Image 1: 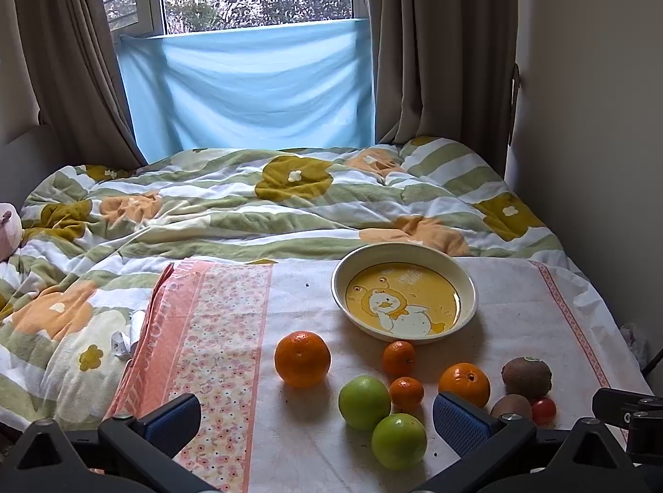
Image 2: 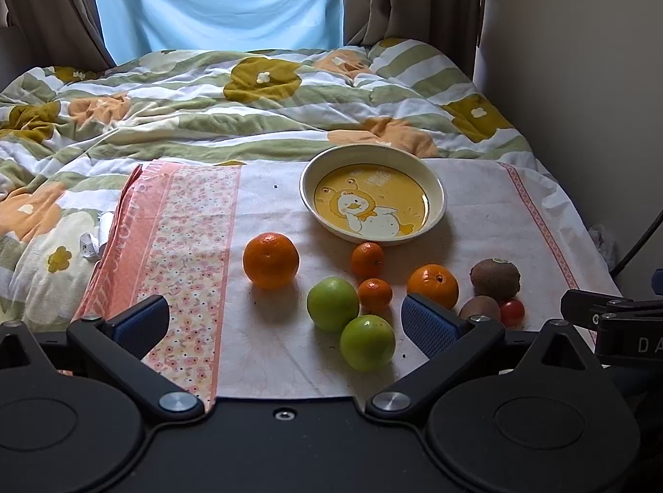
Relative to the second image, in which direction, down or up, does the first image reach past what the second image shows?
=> up
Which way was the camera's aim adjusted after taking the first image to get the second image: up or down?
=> down
